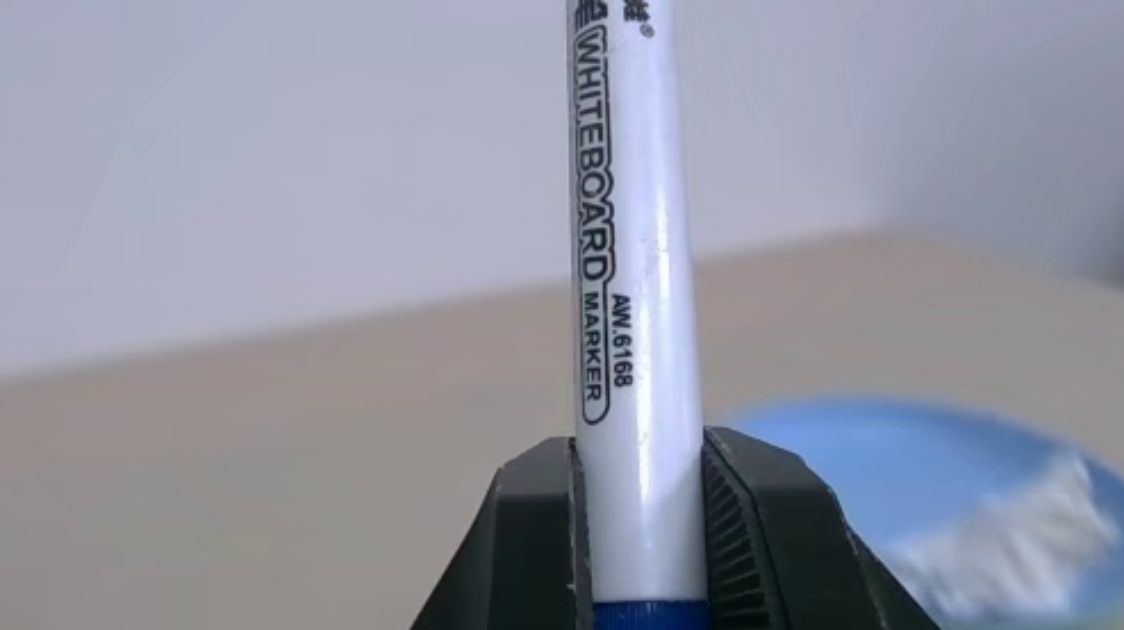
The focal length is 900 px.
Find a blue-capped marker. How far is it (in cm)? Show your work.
Location: (638, 390)
Endpoints: (575, 259), (689, 255)
Size in pixels = √((689 - 575)² + (259 - 255)²) = 114 px
Actual size ≈ 1.3 cm
Distance from the camera = focal length · actual size / size in pixels = 900 · 1.3 / 114 = 10.3 cm
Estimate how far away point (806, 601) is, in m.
0.066
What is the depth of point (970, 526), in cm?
32.9
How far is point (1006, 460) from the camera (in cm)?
40.6
